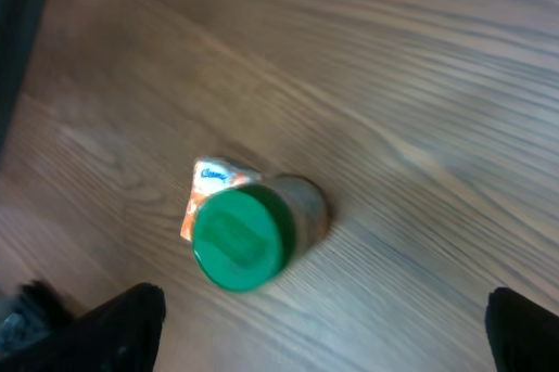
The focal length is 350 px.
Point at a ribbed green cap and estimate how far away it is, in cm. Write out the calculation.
Pixel: (243, 231)
Edge pixels: (199, 265), (287, 207)
Apparent size = √((287 - 199)² + (265 - 207)²) = 105 px
Actual size ≈ 6.7 cm
Depth = focal length · actual size / apparent size = 350 · 6.7 / 105 = 22.3 cm
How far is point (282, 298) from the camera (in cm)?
30.5
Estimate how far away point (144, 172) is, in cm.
35.2
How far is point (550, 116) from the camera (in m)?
0.221
